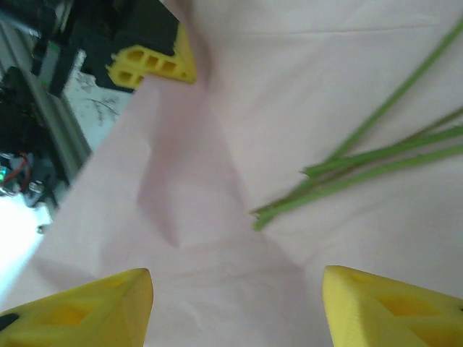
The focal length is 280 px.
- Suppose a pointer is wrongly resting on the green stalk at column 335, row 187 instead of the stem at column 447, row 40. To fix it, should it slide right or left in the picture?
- right
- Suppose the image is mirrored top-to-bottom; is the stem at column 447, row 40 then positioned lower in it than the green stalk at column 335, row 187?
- yes
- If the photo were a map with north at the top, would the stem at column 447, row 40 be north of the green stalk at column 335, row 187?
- yes
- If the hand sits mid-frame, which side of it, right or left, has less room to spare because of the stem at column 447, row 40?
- right
